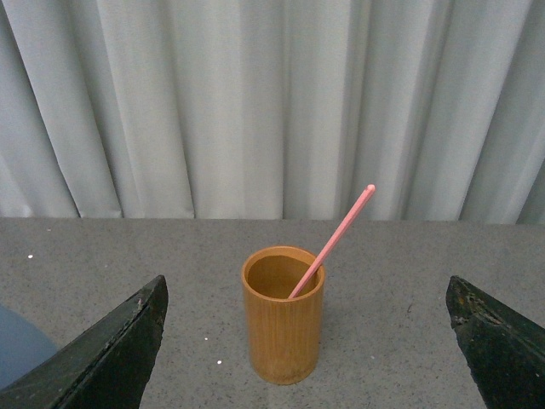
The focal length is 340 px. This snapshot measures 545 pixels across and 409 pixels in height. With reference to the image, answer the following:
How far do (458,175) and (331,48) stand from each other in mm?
334

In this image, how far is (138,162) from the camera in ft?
1.908

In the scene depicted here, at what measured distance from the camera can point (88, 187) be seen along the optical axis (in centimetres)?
61.1

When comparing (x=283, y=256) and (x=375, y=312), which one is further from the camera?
(x=375, y=312)

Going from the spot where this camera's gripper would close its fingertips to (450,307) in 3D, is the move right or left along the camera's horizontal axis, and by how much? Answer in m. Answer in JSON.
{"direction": "right", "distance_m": 0.044}

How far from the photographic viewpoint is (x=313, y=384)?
1.199ft

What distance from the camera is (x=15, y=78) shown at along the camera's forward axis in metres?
0.521

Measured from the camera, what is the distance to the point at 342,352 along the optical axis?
399 mm

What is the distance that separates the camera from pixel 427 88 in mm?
567

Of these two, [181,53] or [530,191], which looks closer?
[181,53]

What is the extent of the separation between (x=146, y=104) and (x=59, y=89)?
131mm

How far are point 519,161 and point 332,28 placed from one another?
423 millimetres

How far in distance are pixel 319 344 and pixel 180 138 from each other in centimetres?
40.3

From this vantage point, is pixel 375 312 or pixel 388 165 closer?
pixel 375 312

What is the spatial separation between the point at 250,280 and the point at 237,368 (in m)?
0.114

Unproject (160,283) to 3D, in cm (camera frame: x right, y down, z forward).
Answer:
(-3.2, 2.1, 9.5)

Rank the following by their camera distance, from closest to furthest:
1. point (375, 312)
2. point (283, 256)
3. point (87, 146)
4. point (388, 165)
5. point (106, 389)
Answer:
point (106, 389)
point (283, 256)
point (375, 312)
point (87, 146)
point (388, 165)

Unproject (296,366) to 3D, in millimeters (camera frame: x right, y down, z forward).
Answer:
(25, 165, 352)

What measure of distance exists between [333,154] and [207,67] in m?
0.256

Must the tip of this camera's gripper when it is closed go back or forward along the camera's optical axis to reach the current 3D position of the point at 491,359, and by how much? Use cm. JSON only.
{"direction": "back", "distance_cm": 1.9}

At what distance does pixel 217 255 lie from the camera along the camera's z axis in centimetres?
55.6

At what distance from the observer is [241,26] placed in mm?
477

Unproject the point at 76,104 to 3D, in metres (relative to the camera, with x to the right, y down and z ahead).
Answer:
(-0.313, -0.166, 0.535)

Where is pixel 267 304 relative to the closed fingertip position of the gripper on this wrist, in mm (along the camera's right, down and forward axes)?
(-12, 65, 207)

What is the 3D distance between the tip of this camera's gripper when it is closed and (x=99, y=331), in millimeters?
53

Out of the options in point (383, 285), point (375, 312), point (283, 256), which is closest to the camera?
point (283, 256)

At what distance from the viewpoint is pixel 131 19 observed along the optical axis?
467 millimetres
